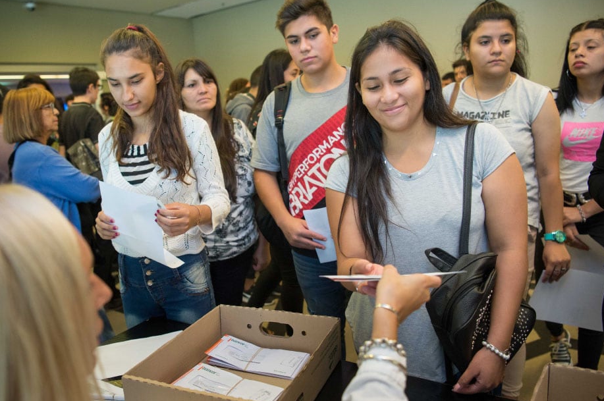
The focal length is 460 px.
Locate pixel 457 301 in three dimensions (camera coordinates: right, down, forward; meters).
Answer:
(0.33, 0.21, 0.98)

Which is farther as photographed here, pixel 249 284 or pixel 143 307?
pixel 249 284

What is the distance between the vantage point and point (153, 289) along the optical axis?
4.95 feet

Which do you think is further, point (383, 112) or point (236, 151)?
point (236, 151)

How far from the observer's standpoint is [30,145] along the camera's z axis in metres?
2.36

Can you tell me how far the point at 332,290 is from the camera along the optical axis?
5.89ft

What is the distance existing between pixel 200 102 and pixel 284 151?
26.2 inches

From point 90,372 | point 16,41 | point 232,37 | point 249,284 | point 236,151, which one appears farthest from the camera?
point 232,37

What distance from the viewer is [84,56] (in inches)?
293

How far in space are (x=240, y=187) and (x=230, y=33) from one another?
7310 millimetres

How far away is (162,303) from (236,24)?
792 cm

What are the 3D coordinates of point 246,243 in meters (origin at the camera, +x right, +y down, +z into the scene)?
(-0.25, 0.19, 2.06)

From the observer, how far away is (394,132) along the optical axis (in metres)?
1.27

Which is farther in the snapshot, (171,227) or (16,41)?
(16,41)

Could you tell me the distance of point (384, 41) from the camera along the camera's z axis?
1213mm

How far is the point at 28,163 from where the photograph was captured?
7.66 feet

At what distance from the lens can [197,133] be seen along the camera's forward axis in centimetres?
159

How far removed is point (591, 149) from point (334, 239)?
5.20 ft

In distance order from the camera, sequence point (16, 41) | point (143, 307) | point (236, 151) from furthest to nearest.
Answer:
point (16, 41) > point (236, 151) > point (143, 307)

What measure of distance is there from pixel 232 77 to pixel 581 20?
5.80 meters

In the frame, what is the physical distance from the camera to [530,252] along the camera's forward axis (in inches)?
70.1

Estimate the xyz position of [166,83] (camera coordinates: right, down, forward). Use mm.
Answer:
(-466, -404, 1596)

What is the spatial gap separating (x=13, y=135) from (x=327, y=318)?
208 cm
